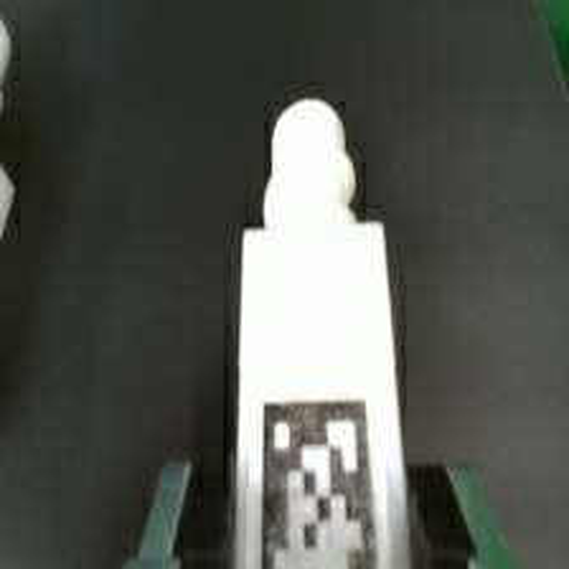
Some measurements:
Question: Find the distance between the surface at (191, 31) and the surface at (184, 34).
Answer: Roughly 0.3 centimetres.

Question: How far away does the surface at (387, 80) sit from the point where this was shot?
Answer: Somewhere near 13.6 centimetres.

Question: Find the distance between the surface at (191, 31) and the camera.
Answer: It's about 14.5 centimetres away.

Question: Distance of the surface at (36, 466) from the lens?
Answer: 10.3 centimetres from the camera.

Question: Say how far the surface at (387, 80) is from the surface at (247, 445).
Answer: 9.3 centimetres

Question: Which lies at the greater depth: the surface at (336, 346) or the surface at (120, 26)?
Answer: That would be the surface at (120, 26).

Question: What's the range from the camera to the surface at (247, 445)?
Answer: The depth is 7.3 centimetres.

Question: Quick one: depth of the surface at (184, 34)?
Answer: The depth is 14.5 centimetres.

